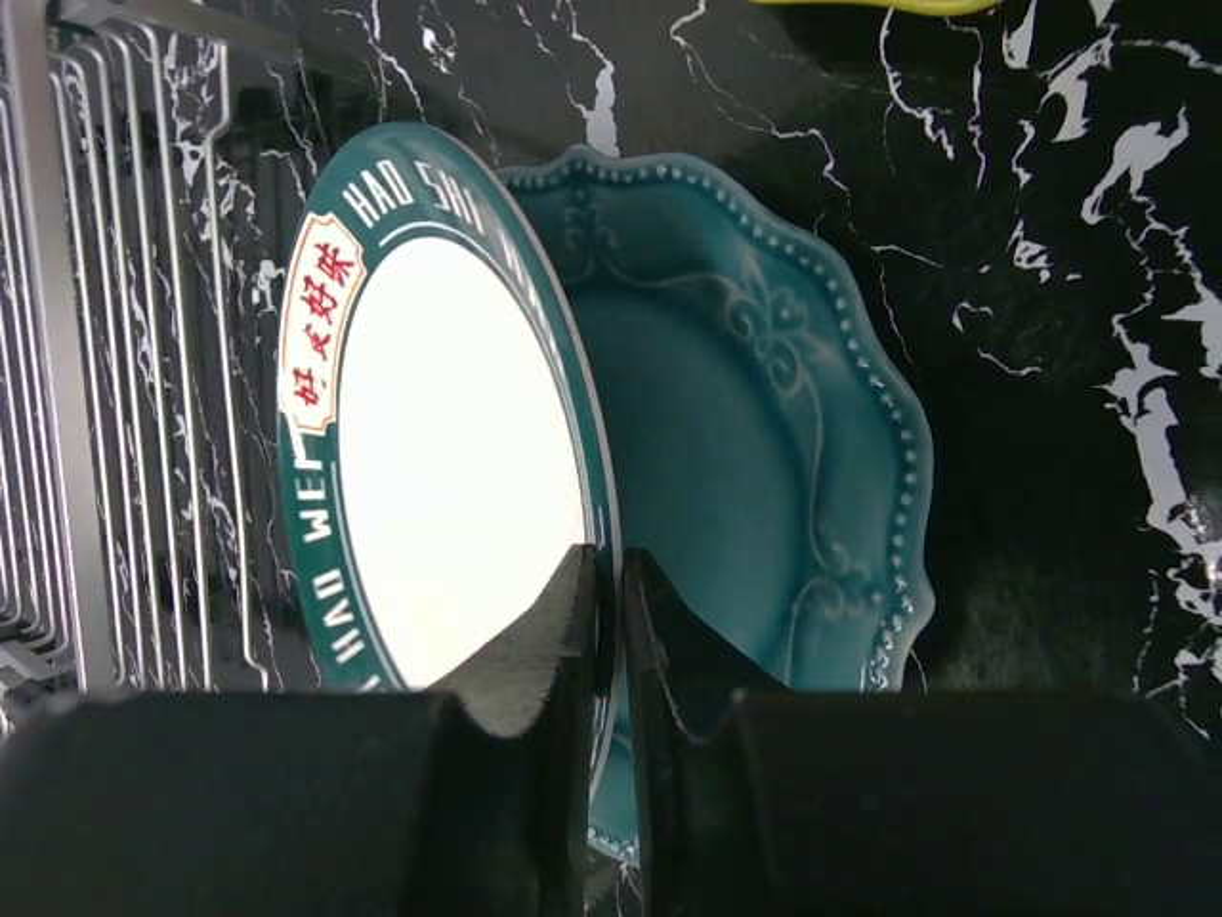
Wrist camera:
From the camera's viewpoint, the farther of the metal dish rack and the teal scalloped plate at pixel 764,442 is the metal dish rack.
